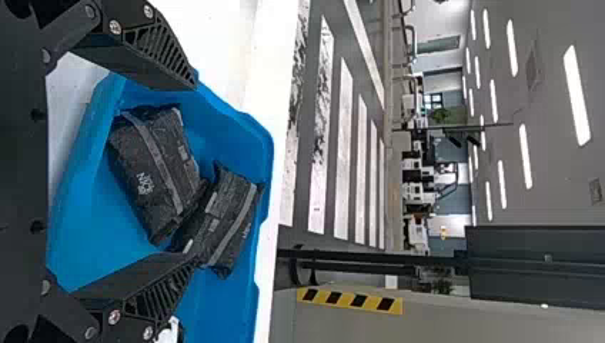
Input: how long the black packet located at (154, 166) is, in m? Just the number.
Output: 0.129
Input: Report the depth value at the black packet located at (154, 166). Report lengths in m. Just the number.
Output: 0.289
